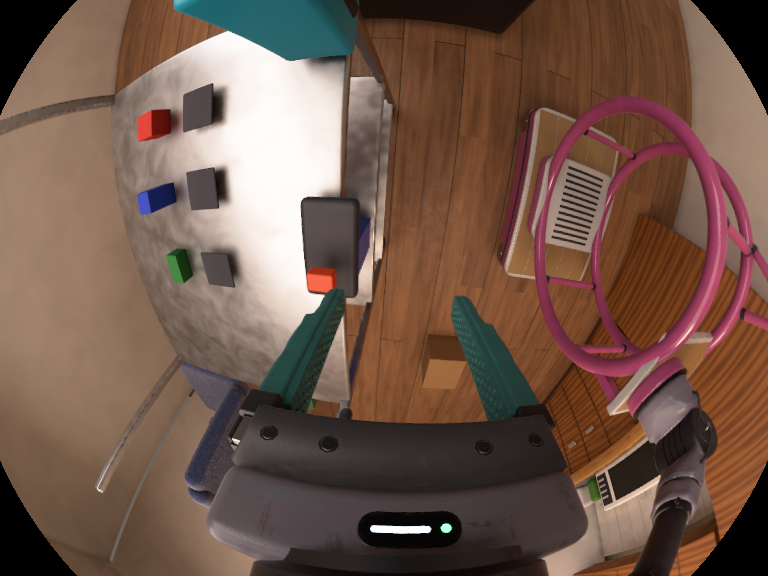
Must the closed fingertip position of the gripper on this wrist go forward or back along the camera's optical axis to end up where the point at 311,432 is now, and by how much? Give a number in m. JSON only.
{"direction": "back", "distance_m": 0.115}

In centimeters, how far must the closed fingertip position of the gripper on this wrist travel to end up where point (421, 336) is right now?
148.1

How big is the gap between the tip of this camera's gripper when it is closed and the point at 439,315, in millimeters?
1379

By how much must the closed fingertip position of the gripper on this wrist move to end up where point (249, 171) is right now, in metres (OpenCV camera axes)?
(-0.187, -0.164, 0.110)

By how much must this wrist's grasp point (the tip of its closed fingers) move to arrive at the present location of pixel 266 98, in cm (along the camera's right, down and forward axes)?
(-15.3, -24.2, 5.8)

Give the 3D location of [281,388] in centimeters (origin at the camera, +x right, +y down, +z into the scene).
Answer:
(-3.5, 3.4, 7.7)

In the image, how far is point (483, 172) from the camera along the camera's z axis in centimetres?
104.7

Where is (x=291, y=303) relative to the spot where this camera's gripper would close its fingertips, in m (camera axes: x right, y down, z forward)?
(-0.156, 0.014, 0.215)

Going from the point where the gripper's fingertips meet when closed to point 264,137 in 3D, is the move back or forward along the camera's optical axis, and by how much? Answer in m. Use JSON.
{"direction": "forward", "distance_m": 0.085}

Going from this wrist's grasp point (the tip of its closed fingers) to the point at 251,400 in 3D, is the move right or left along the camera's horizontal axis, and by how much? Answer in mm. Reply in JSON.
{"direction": "left", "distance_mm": 52}

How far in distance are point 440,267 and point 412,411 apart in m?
1.435

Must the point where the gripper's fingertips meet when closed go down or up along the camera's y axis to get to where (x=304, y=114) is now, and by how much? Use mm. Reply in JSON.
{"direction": "up", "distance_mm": 213}

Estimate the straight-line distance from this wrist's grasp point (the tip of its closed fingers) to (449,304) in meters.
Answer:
1.339

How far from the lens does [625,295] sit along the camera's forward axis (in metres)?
1.107

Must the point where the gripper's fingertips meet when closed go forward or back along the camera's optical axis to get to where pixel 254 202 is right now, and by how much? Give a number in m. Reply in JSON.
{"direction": "forward", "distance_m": 0.132}

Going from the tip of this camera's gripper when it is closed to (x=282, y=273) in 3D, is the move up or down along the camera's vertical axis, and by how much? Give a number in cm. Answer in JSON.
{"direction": "up", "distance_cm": 3.2}

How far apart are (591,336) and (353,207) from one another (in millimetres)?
2055

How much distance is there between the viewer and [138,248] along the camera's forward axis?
1.176ft

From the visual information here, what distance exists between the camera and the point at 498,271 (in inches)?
51.46

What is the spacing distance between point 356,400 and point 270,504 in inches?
88.70
